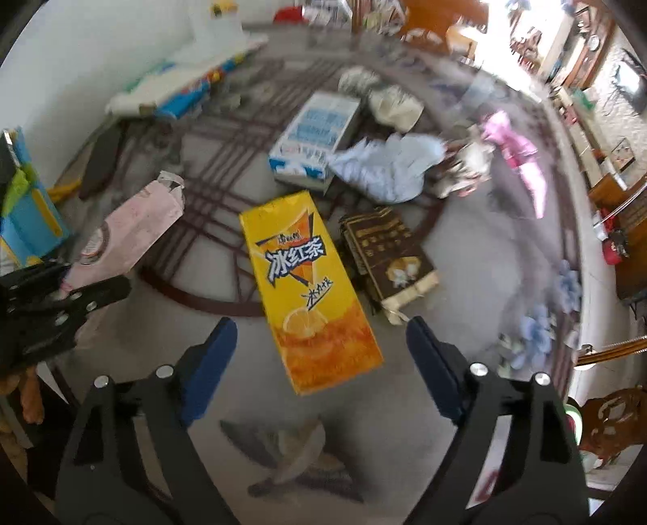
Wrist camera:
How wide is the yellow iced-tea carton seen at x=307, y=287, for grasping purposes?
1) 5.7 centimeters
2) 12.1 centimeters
1
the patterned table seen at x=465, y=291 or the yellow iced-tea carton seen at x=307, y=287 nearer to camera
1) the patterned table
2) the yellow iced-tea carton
2
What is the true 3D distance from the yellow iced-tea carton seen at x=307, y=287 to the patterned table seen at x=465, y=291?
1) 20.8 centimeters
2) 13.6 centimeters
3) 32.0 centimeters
2
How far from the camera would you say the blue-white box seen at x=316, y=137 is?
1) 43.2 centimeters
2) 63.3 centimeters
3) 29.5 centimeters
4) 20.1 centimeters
4
